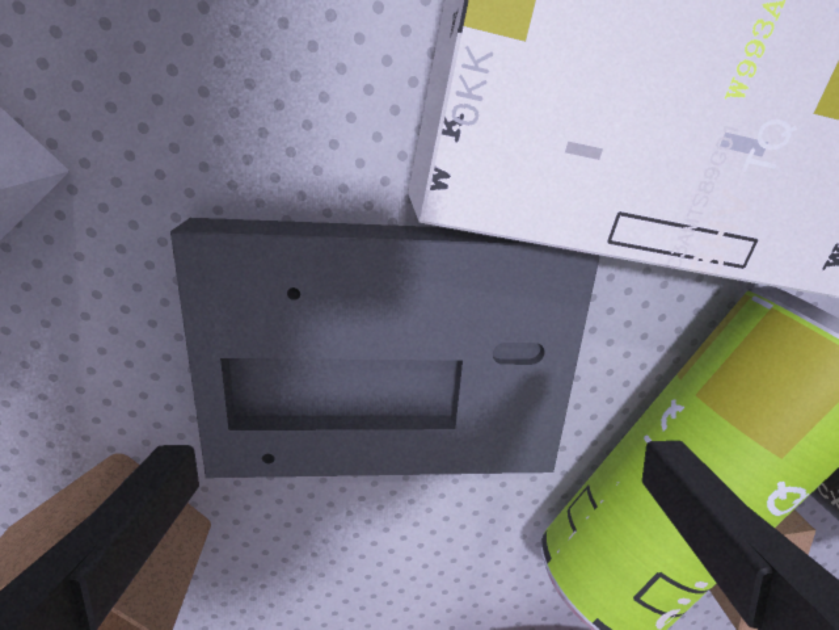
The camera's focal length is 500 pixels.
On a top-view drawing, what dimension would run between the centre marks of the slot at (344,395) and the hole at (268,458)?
0.037 metres
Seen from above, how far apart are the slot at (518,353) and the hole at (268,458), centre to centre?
0.094 metres
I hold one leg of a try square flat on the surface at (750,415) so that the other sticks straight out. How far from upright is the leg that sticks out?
51 deg
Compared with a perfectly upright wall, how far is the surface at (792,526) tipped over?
1 deg
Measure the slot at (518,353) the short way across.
0.008 metres
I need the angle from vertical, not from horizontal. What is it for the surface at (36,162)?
0 deg
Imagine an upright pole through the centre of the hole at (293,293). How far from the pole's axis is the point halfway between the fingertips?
0.036 metres
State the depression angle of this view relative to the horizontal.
65 deg
